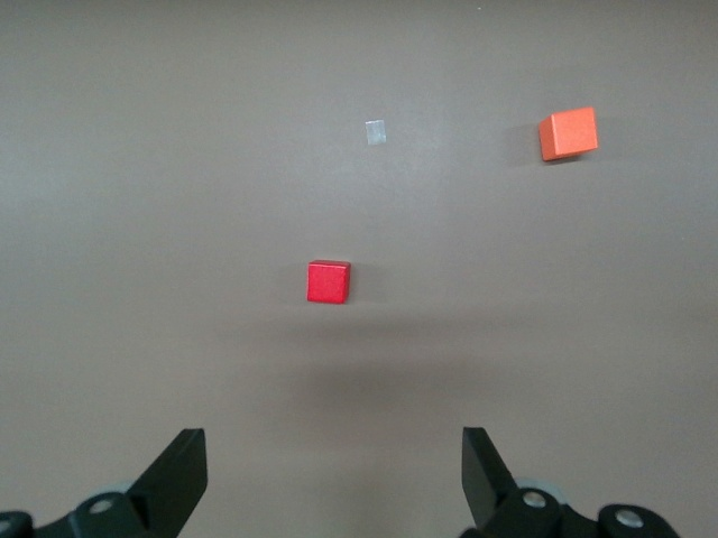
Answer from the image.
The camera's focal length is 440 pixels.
the spot at (402,283) camera depth: 59 cm.
camera-to-spot at (42,419) distance: 66 cm.
sensor-to-spot at (31,351) distance: 65 cm.
the spot at (229,359) to the spot at (591,265) straight line: 52 cm.
est. distance the spot at (42,419) to the spot at (162,215): 37 cm.
camera depth of the spot at (190,202): 60 cm.
estimated depth of the spot at (162,215): 61 cm.
